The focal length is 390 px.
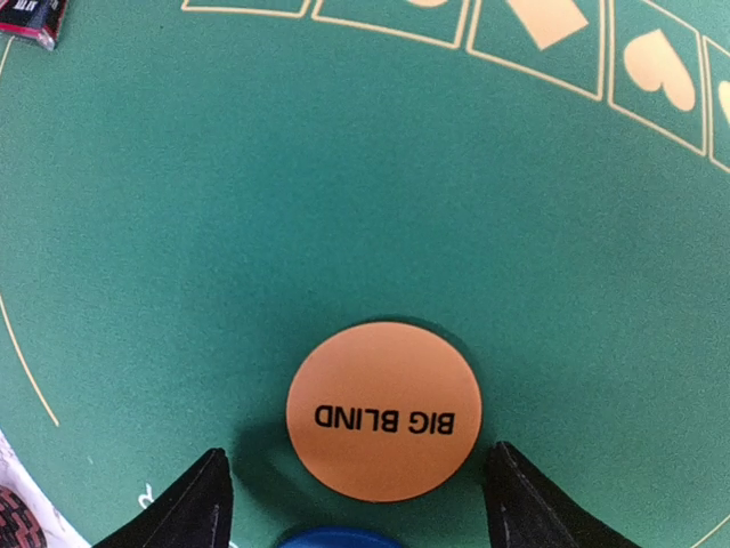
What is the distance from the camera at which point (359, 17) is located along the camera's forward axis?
9.6 cm

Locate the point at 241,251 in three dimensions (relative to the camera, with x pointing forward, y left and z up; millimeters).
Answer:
(98, 29, 5)

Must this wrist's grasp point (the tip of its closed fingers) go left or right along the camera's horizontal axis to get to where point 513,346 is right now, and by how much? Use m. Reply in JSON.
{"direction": "right", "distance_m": 0.039}

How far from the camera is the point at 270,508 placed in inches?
3.84

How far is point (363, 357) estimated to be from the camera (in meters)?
0.094

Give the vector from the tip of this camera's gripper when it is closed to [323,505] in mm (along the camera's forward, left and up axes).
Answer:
(3, 10, -14)

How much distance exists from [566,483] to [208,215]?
0.127 metres

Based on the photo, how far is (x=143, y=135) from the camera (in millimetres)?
99

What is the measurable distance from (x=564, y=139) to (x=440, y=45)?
43 mm

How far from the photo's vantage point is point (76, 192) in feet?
0.331

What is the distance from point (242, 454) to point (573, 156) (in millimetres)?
122

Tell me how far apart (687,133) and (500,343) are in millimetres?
95

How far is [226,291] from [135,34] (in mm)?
93

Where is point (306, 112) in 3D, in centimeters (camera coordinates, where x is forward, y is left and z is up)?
(9.7, 1.3, 4.1)

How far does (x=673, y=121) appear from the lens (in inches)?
3.59

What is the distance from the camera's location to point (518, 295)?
3.71 inches

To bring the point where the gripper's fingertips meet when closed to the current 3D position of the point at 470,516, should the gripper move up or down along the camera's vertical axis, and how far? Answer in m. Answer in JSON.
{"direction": "down", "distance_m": 0.018}

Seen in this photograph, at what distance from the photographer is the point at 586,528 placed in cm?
5.3

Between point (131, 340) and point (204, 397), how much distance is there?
0.090 feet

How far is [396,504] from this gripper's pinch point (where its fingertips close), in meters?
0.016

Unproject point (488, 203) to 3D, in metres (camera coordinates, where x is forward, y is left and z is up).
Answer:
(0.095, -0.034, 0.017)

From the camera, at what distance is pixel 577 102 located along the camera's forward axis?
0.305ft
